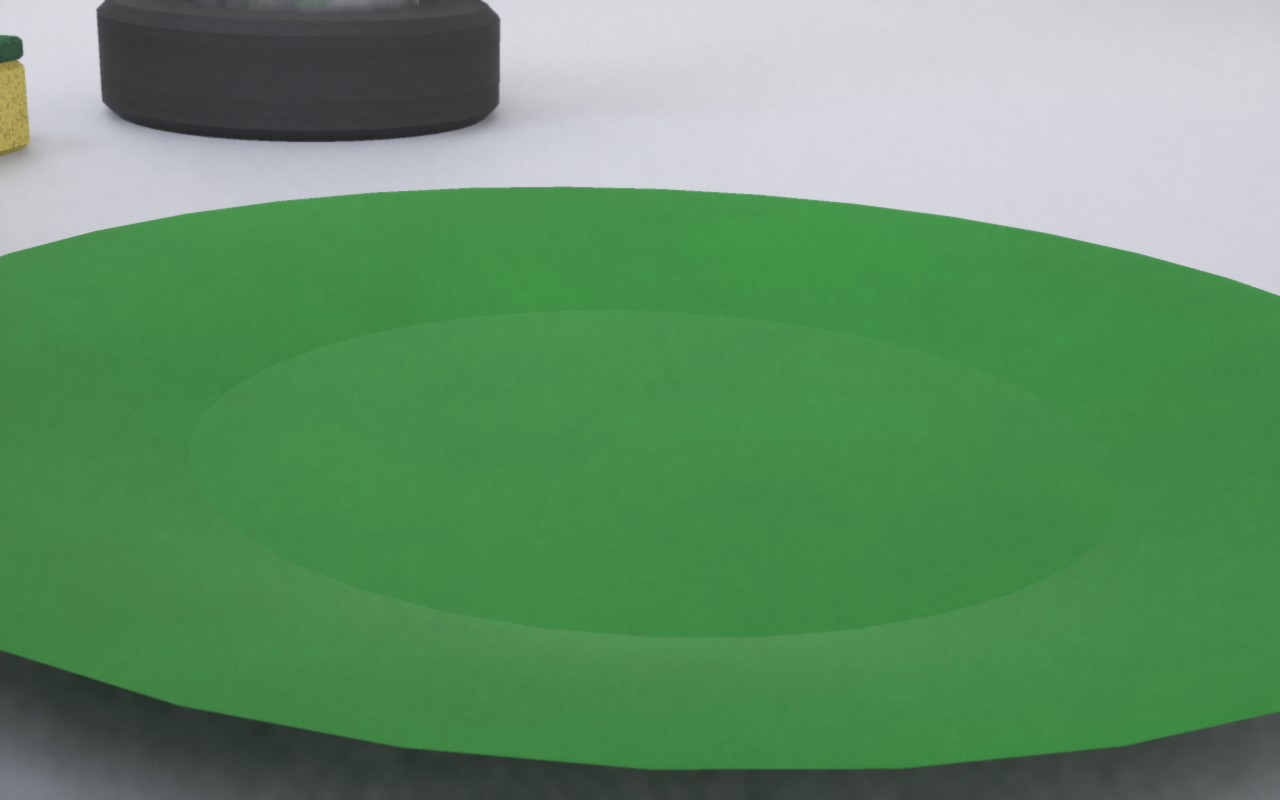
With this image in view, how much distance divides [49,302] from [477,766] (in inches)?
5.58

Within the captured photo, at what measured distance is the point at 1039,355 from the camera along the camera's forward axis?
294 millimetres

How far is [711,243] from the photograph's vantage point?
343mm

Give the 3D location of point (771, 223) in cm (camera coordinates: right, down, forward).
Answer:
(2.7, -3.6, 35.1)

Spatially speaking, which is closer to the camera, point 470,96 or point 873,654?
point 873,654

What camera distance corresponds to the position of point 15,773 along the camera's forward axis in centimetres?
16.7

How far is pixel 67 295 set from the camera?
28.1 centimetres

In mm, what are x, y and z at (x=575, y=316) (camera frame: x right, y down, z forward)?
(-12, -16, 317)

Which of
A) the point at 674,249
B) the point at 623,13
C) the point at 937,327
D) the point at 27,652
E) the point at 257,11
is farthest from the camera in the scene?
the point at 623,13

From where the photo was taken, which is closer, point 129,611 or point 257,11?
point 129,611

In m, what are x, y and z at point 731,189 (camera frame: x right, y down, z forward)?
(0.025, -0.056, 0.456)

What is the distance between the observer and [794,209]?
356mm

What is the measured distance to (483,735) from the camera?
0.144 meters

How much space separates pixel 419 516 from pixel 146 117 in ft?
1.046

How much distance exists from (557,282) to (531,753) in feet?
0.634

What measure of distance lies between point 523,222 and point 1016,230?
0.099 meters

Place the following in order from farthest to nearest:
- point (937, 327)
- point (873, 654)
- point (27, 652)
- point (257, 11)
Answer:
point (257, 11)
point (937, 327)
point (873, 654)
point (27, 652)

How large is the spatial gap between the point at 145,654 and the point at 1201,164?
433 millimetres

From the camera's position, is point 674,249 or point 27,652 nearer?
point 27,652

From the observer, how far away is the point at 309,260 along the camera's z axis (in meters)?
0.318

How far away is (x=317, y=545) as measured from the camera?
0.698 ft

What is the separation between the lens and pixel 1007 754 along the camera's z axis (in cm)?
14.4

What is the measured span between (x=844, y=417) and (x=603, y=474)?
0.155ft
